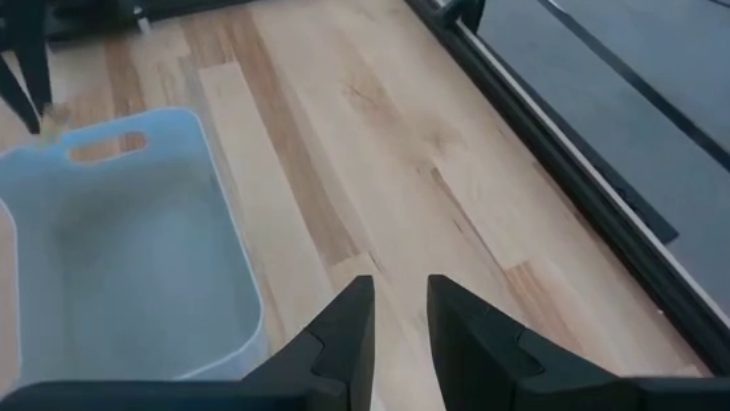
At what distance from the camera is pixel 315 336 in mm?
71

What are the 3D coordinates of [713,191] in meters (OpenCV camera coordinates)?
(1.243, -0.049, 1.534)

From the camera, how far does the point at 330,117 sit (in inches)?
16.92

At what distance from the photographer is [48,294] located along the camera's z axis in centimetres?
29.4

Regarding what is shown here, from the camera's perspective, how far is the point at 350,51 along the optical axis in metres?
0.49

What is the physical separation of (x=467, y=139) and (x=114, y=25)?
1.320ft

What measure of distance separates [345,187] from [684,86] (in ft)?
6.82

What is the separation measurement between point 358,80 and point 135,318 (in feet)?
1.02

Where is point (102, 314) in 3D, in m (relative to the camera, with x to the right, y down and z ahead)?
(-0.191, 0.080, 0.306)

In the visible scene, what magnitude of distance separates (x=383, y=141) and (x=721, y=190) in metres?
1.69

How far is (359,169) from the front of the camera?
0.40 meters

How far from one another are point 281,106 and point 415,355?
274 millimetres

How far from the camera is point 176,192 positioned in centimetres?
36.6

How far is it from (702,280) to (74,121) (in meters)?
1.65

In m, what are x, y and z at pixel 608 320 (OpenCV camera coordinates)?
(0.187, 0.088, 0.326)

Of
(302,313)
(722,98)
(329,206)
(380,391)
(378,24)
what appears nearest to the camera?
(380,391)

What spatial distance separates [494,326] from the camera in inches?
2.95

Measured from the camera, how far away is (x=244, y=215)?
36.1 centimetres

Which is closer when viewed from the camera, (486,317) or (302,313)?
(486,317)

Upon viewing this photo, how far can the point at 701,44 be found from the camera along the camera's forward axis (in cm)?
203.2

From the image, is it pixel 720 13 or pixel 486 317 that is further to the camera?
pixel 720 13

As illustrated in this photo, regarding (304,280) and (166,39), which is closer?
(304,280)

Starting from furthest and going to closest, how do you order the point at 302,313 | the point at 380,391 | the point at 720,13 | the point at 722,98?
the point at 720,13
the point at 722,98
the point at 302,313
the point at 380,391
